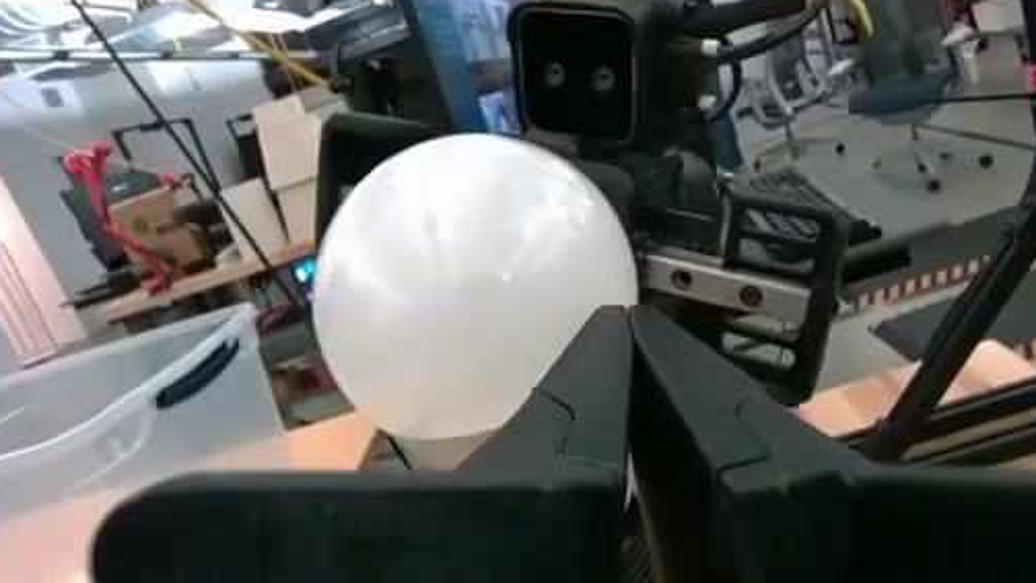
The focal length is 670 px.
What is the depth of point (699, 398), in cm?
7.3
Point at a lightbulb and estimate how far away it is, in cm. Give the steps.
Pixel: (474, 258)
Endpoints: (340, 387), (575, 171)
Apparent span = sqrt((575 - 340)**2 + (387 - 171)**2) = 319 px
True span ~ 6.2 cm
Distance = focal length * true span / apparent span = 670 * 6.2 / 319 = 13.0 cm
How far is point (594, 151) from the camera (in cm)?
23.8
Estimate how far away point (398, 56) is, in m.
0.97
